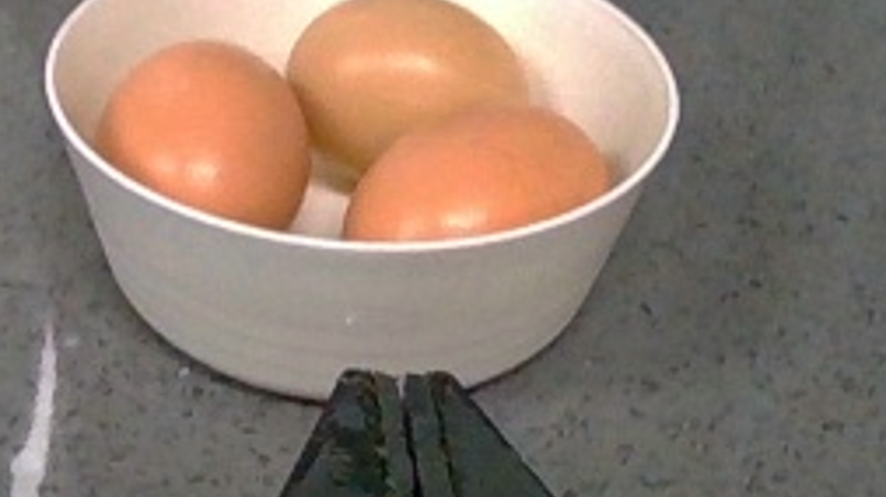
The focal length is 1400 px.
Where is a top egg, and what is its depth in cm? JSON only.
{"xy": [383, 64], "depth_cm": 28.2}
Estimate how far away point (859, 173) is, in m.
0.323
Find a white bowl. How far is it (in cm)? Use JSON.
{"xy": [285, 309], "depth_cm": 23.0}
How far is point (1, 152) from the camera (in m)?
0.324
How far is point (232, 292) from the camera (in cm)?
23.2
